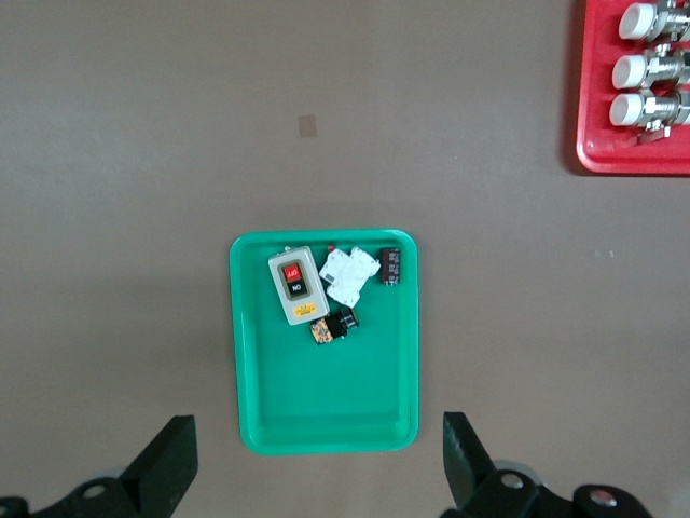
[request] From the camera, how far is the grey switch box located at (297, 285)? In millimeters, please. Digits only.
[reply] 567
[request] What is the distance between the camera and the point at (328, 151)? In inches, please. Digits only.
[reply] 23.2
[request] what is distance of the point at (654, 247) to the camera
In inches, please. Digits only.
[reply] 24.4
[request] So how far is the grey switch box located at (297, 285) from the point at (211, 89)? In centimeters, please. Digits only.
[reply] 29.5
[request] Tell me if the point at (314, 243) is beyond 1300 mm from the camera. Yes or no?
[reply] No.
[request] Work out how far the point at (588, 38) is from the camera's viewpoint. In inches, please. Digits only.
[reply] 22.3
